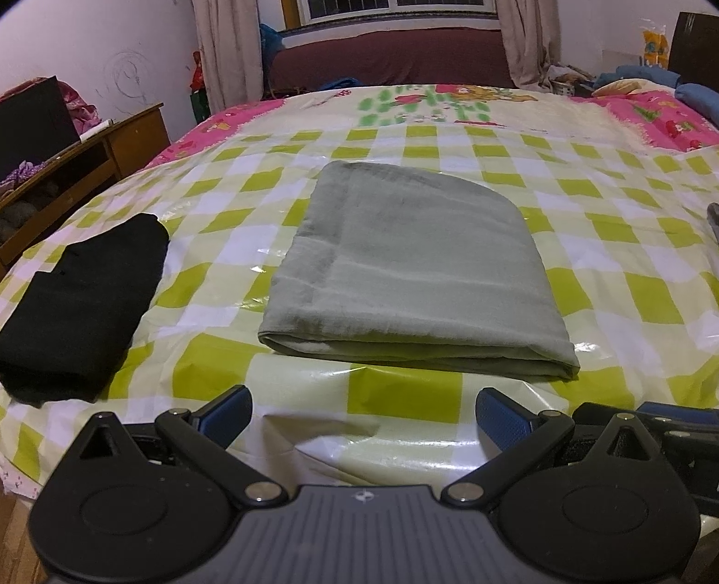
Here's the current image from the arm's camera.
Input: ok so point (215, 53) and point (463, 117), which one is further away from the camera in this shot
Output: Point (215, 53).
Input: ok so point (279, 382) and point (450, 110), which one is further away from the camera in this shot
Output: Point (450, 110).
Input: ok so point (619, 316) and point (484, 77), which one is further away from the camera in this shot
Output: Point (484, 77).
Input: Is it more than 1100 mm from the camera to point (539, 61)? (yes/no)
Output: Yes.
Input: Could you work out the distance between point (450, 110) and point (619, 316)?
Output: 650 mm.
